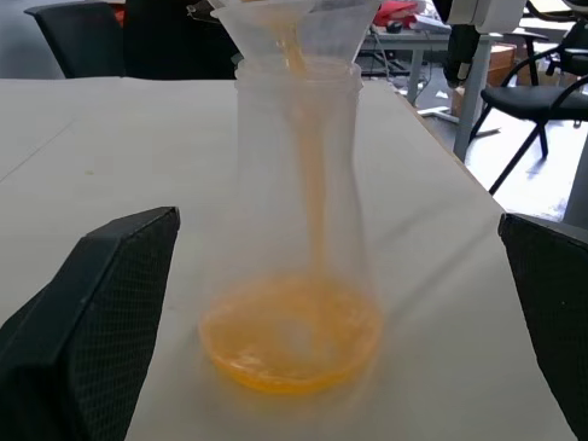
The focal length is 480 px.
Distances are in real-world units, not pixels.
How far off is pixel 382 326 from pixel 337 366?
3.9 cm

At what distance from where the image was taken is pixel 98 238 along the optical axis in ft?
0.249

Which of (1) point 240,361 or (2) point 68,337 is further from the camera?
(1) point 240,361

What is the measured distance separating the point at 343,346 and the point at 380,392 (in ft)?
0.097

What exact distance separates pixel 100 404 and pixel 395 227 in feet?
0.961

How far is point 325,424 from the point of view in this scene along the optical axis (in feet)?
0.646

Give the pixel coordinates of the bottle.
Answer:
(296, 219)

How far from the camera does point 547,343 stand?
82 mm

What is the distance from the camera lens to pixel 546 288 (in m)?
0.082

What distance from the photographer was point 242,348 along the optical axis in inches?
8.98

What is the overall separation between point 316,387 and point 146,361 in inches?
5.66

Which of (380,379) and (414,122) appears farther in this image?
(414,122)

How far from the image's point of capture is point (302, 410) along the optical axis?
203 millimetres

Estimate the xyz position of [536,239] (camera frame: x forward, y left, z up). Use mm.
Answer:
(86, -45, -4)

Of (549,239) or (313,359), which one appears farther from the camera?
(313,359)

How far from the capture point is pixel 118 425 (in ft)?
0.238

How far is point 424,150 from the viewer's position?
48.9 cm

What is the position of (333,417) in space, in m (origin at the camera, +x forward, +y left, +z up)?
(0.201, -0.017, -0.082)
